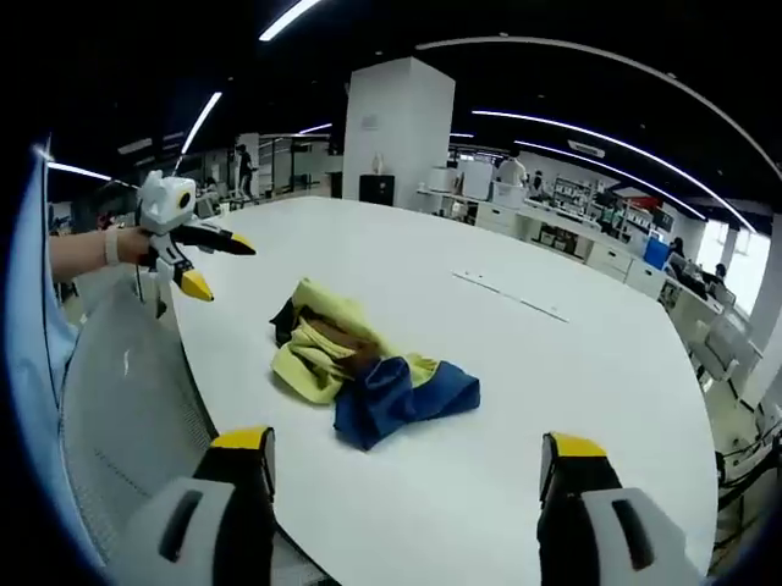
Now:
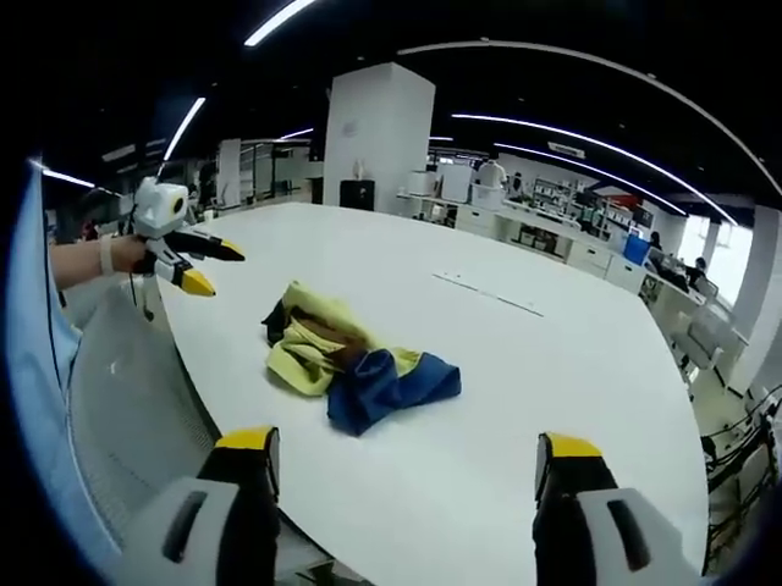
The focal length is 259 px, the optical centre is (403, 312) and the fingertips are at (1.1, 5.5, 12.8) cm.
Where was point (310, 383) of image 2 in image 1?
[318, 390]
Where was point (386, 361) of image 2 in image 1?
[401, 370]
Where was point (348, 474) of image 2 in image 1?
[353, 491]
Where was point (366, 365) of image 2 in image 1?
[379, 375]
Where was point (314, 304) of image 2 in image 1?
[324, 304]
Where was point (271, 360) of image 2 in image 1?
[277, 363]
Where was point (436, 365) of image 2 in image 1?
[455, 375]
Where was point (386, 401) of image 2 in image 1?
[399, 413]
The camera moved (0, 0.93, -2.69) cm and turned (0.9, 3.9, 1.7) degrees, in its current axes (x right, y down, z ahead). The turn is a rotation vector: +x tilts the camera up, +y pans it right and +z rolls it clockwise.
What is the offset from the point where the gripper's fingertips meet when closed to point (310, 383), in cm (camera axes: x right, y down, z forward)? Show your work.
Same point in image 1: (318, 390)
Lens distortion: small
With the camera's turn undone = (318, 390) rotated by (-0.9, -3.9, -1.7) degrees = (300, 399)
Parallax in y = 399 − 383 = 16 px
Pixels from centre = 399 − 312 = 87 px
Depth = (focal length × move down − pixels from centre × move ahead) / parallax = (259 × 0.93 − 87 × (-2.69)) / 16 = (240.87 − (-234.03)) / 16 = 474.9 / 16 = 29.7 cm
Right of the camera ≈ -11.4 cm
Down from the camera ≈ 8.8 cm
From the fingertips = (right, down, depth) − fingertips = (-11.4, 8.8, 29.7) − (1.1, 5.5, 12.8) = (-12.5, 3.3, 16.9) cm
If I closed now, would that point be between the fingertips? no
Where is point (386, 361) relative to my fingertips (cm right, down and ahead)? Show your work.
Same point in image 1: (401, 370)
Lens distortion: small
With the camera's turn undone = (401, 370) rotated by (-0.9, -3.9, -1.7) degrees = (385, 375)
Parallax in y = 375 − 361 = 14 px
Pixels from centre = 375 − 312 = 63 px
Depth = (focal length × move down − pixels from centre × move ahead) / parallax = (259 × 0.93 − 63 × (-2.69)) / 14 = (240.87 − (-169.47)) / 14 = 410.34 / 14 = 29.3 cm
Right of the camera ≈ -1.9 cm
Down from the camera ≈ 5.7 cm
From the fingertips = (right, down, depth) − fingertips = (-1.9, 5.7, 29.3) − (1.1, 5.5, 12.8) = (-3.0, 0.2, 16.5) cm
If I closed now, would that point be between the fingertips? no
